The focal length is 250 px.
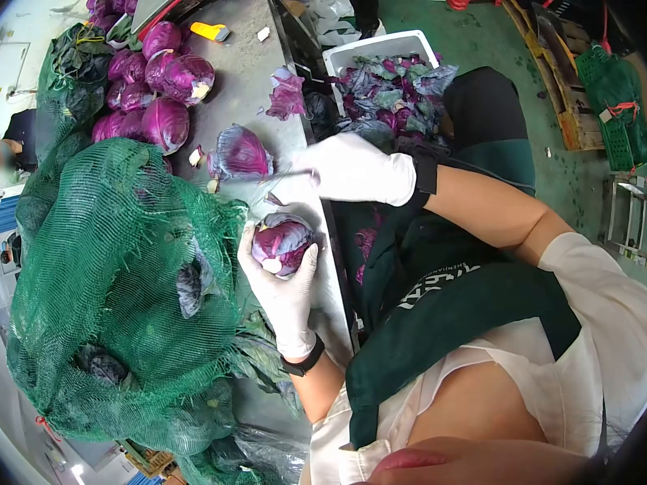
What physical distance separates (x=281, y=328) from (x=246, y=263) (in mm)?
95

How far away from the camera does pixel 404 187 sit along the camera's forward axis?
0.251 m

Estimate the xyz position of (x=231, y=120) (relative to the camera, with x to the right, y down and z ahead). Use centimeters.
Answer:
(-16.3, -21.9, 38.4)

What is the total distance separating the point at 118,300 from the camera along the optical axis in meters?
0.434

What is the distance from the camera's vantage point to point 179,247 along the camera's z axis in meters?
0.464

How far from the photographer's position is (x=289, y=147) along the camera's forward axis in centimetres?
36.0

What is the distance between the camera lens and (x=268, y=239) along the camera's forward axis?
0.297 m

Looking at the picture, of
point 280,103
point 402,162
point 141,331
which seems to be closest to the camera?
point 402,162

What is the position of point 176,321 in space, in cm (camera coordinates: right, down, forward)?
(-30.2, 16.6, 43.3)

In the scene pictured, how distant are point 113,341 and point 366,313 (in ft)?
1.917

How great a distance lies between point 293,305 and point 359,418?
0.157m

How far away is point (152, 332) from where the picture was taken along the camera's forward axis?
0.404 meters

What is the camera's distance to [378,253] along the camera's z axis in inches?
18.46

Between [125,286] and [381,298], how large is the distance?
582 mm

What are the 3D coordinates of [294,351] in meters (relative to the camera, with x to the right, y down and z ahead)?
(-0.038, 0.145, 0.307)

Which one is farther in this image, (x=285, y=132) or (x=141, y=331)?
(x=141, y=331)

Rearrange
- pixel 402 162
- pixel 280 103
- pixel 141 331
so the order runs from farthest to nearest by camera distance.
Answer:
pixel 141 331 → pixel 280 103 → pixel 402 162

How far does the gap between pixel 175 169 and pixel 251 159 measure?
0.192 m

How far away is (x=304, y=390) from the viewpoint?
324mm

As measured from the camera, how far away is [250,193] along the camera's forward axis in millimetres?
400

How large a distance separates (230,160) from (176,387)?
0.445 m

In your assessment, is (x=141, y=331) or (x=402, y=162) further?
(x=141, y=331)
